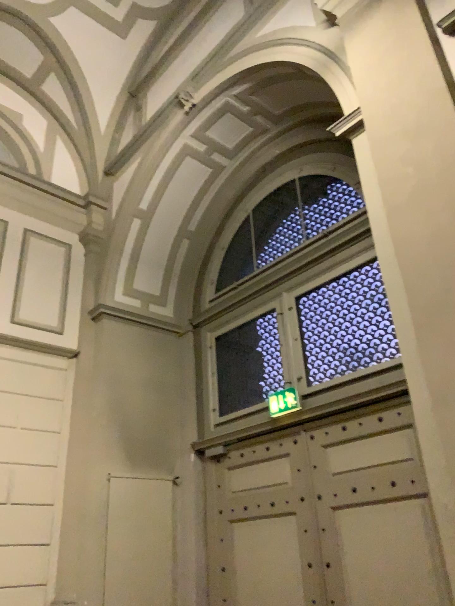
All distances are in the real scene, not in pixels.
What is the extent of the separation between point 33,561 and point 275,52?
17.1 feet

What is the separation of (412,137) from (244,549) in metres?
3.93

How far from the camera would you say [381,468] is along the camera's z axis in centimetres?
398

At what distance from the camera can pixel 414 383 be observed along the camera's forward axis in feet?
8.73

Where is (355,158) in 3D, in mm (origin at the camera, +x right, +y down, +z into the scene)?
(910, -976, 3574)

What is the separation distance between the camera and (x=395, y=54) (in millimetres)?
3266

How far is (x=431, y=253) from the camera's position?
2.66 metres

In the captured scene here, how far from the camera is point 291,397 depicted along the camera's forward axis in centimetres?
474

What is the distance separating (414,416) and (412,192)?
125cm

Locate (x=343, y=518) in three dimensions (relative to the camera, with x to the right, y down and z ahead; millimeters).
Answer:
(951, 1800, 4109)

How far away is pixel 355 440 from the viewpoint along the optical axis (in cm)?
423

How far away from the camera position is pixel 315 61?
4.16m

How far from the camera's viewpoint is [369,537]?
3.89 meters

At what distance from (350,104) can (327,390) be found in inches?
94.5

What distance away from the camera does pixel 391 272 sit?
117 inches

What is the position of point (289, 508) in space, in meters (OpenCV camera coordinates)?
(0.56, 1.90, 4.52)
